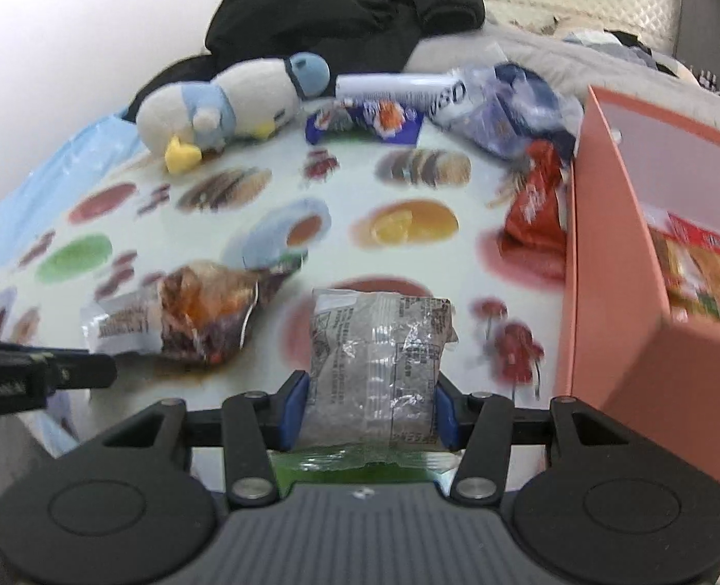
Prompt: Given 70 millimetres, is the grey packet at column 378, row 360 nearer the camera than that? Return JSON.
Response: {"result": false}

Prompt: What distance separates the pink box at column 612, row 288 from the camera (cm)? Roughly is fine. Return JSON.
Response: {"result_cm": 14}

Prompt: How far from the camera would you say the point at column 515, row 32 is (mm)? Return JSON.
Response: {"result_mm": 632}

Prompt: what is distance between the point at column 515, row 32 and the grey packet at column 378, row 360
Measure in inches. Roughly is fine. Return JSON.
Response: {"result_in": 33}

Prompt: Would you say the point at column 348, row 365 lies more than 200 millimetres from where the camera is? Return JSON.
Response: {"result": false}

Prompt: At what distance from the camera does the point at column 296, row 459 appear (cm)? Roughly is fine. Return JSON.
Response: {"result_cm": 12}

